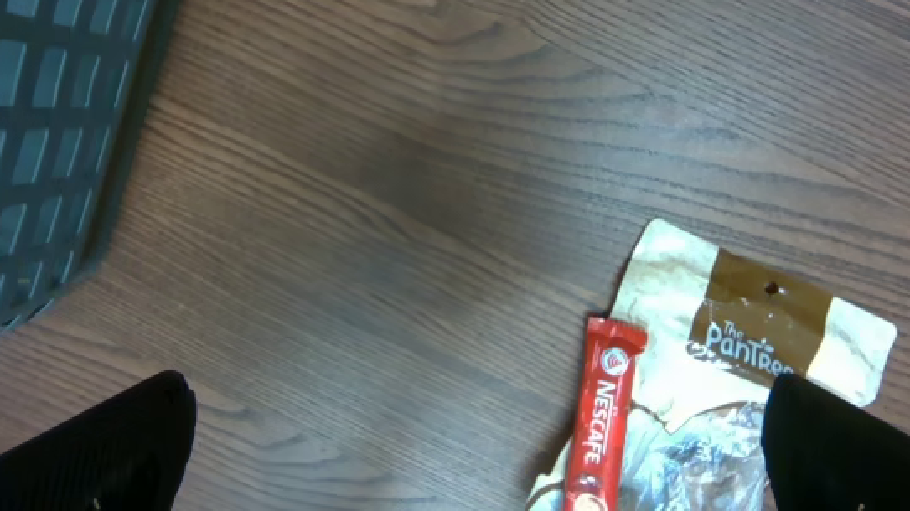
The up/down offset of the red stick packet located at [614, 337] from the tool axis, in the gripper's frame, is 5.0 in down.
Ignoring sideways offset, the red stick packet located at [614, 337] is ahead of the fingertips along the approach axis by 6.8 in.
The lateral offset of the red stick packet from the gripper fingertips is 3.1 in right.
